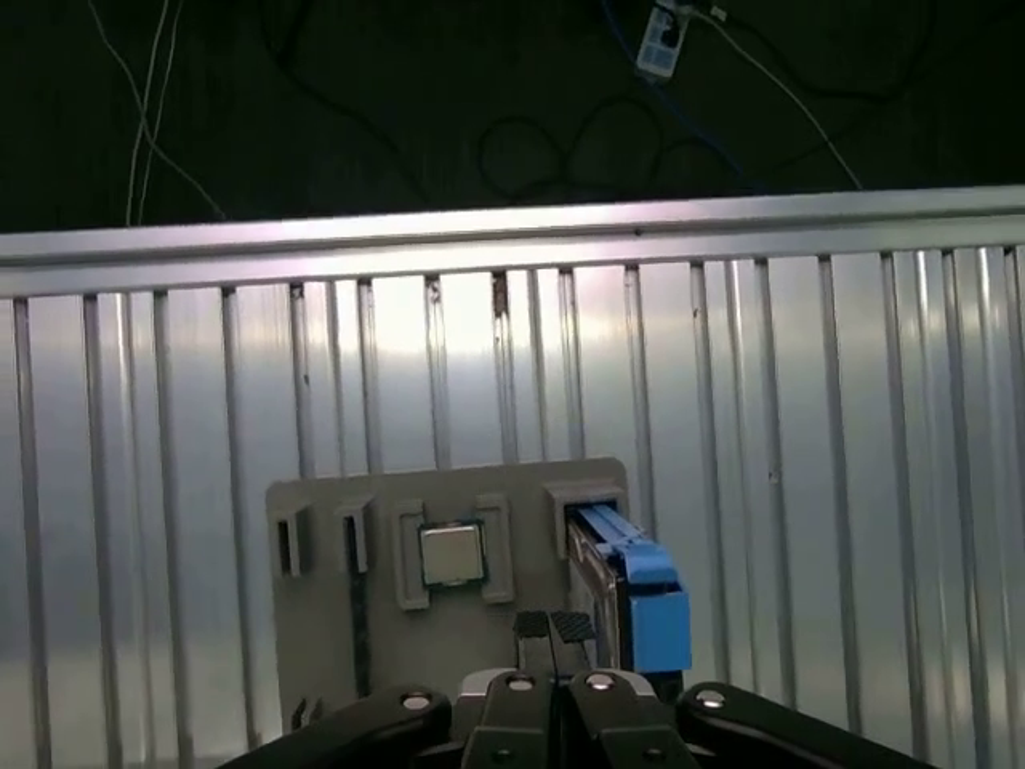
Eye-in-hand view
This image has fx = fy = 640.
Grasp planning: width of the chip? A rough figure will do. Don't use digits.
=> Three centimetres
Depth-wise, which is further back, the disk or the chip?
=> The chip
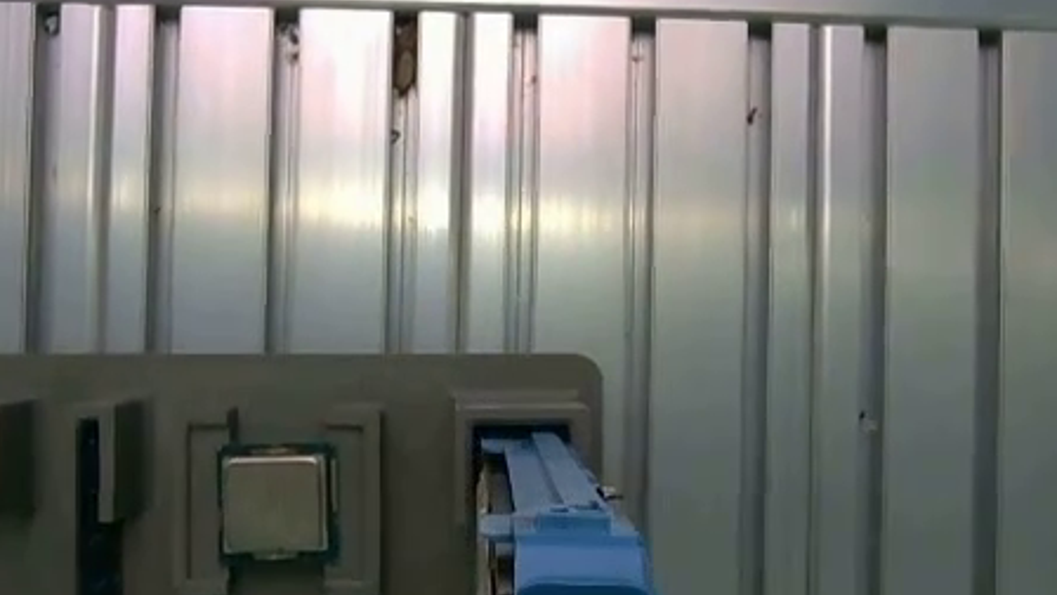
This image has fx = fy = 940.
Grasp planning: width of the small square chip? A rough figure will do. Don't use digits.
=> Three centimetres
